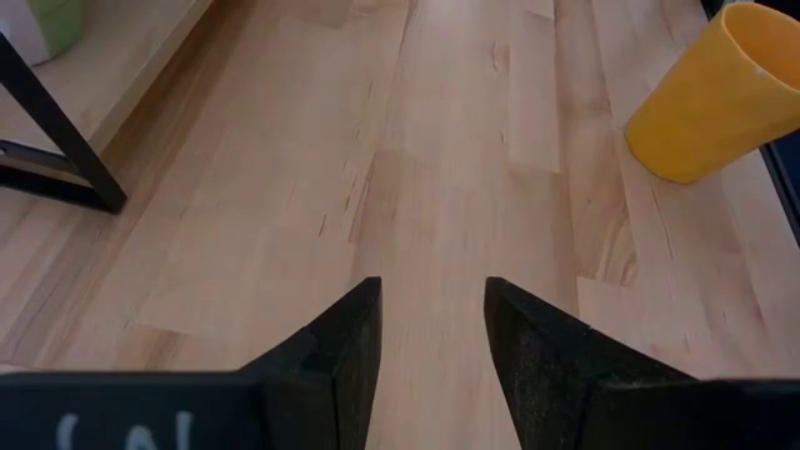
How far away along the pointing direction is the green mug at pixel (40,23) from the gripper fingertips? 3.8 in
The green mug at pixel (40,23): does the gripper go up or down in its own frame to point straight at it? up
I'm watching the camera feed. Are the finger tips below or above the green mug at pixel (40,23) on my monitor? below
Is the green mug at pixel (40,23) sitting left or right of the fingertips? left
